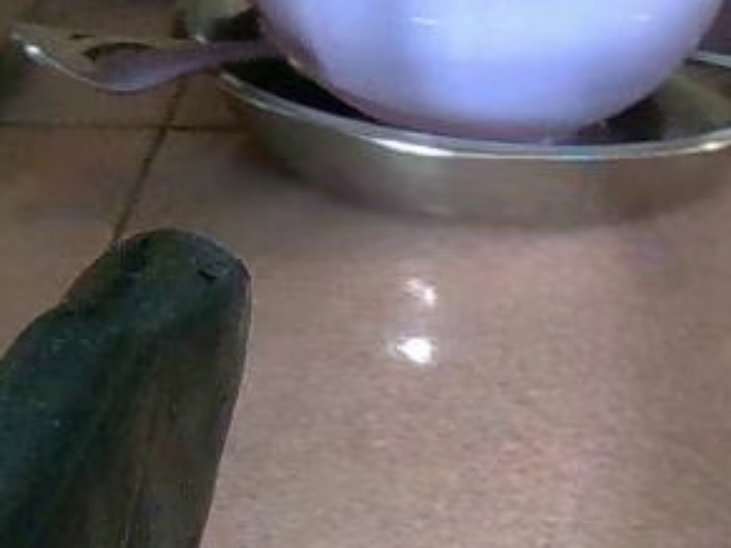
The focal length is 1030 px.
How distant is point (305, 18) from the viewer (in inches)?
9.76

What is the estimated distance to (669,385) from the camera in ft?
0.667

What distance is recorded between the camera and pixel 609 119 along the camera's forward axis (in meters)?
0.273

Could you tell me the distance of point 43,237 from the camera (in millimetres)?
253

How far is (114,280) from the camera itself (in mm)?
88

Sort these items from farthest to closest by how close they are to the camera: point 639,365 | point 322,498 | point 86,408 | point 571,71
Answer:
1. point 571,71
2. point 639,365
3. point 322,498
4. point 86,408

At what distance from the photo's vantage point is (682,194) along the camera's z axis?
253 mm

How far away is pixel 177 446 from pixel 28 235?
0.183 m

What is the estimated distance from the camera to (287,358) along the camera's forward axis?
212 millimetres

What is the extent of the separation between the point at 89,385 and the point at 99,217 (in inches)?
7.65

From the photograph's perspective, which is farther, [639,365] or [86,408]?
[639,365]

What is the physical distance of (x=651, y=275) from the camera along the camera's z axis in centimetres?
23.7

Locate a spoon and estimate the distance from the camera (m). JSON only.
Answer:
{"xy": [106, 59], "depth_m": 0.221}

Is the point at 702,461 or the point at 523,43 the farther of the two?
the point at 523,43

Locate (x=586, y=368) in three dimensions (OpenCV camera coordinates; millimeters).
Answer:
(46, 20, 208)

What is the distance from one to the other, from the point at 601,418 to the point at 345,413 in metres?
0.050

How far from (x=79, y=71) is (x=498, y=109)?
0.096 metres

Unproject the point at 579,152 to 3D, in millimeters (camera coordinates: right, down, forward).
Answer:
(48, -27, 224)
